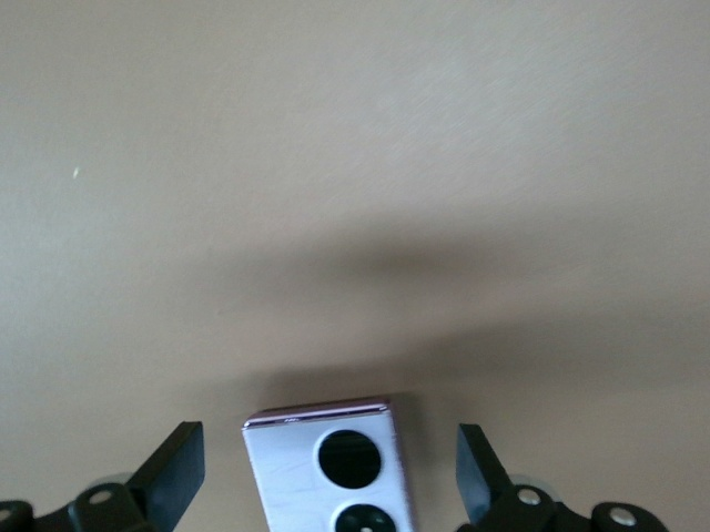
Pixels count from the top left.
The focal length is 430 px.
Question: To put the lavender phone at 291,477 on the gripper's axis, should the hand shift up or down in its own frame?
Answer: down

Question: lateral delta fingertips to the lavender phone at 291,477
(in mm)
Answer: 23 to the left

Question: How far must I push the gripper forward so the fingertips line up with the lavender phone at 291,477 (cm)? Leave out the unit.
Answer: 4.5

